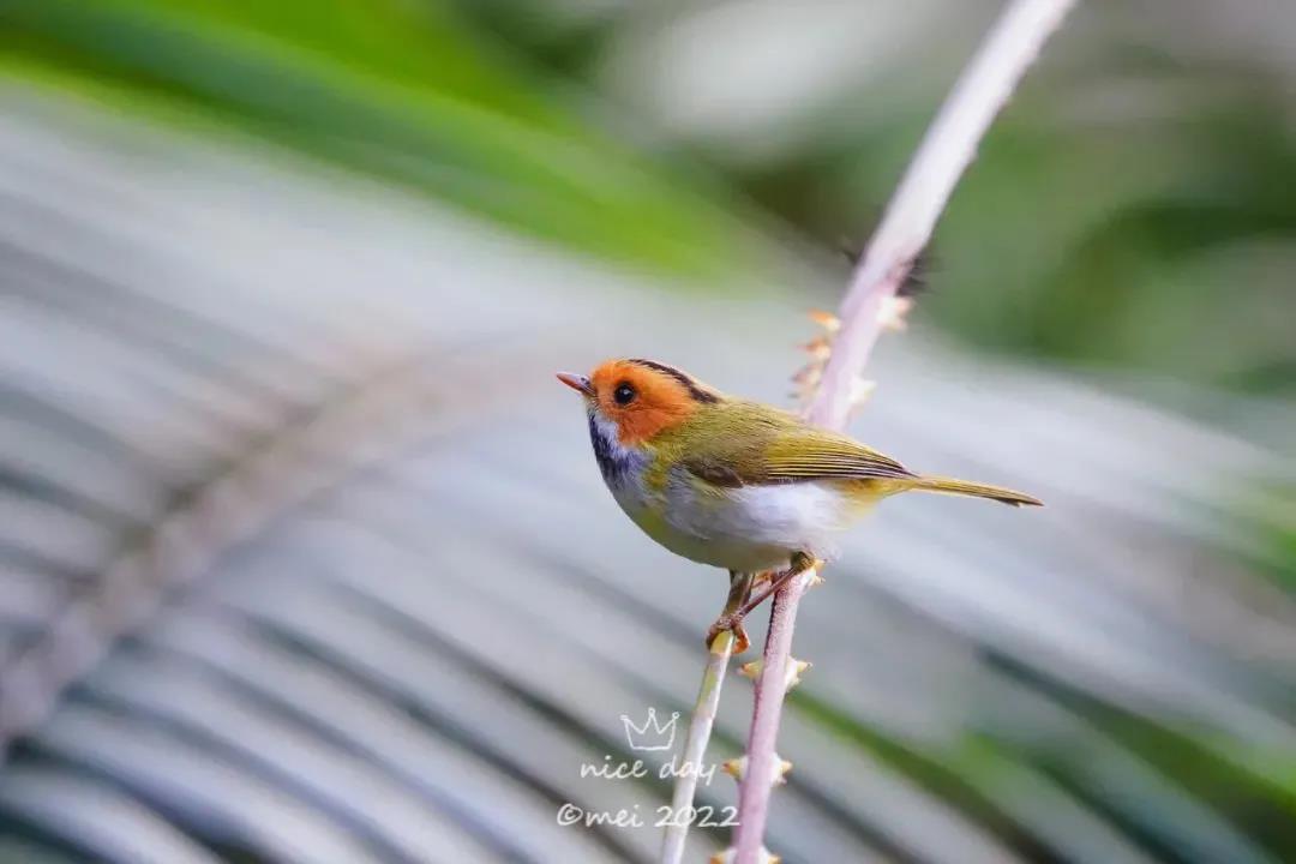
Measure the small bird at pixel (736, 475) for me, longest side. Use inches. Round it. 4 in.
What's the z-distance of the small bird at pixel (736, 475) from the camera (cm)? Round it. 46 cm.
